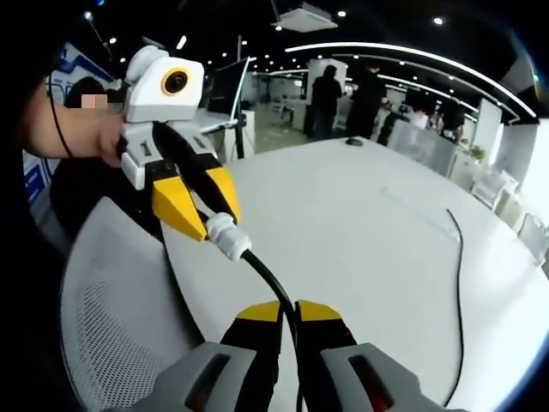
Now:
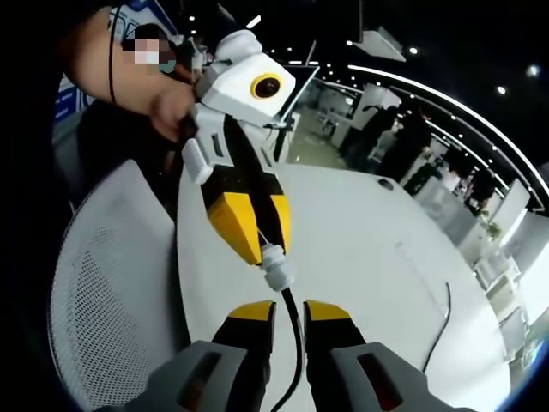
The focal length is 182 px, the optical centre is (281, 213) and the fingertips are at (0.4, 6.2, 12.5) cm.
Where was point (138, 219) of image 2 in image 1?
[126, 246]
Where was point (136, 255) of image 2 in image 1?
[135, 280]
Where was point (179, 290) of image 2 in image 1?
[185, 303]
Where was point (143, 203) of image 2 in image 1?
[127, 232]
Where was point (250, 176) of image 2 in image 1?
[181, 162]
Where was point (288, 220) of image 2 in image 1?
[231, 187]
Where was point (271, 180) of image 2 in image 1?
[206, 159]
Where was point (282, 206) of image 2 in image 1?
[222, 177]
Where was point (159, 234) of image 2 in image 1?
[151, 257]
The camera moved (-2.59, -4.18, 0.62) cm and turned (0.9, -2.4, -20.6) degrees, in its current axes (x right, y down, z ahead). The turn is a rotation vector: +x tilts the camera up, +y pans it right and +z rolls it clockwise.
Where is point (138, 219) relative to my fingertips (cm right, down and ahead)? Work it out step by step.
Same point in image 1: (126, 246)
Lens distortion: too large to triangulate
Depth by eye ~ 21.9 cm
Right of the camera ~ -22.3 cm
Down from the camera ~ 0.9 cm
From the fingertips = (right, down, depth) - fingertips = (-22.3, 0.9, 21.9) - (0.4, 6.2, 12.5) = (-22.7, -5.3, 9.4) cm
Would the fingertips close on that exact spot? no
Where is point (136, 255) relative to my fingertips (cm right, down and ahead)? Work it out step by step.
Same point in image 1: (135, 280)
Lens distortion: too large to triangulate
Depth by eye ~ 19.6 cm
Right of the camera ~ -20.9 cm
Down from the camera ~ 6.0 cm
From the fingertips = (right, down, depth) - fingertips = (-20.9, 6.0, 19.6) - (0.4, 6.2, 12.5) = (-21.3, -0.2, 7.1) cm
Would the fingertips close on that exact spot? no
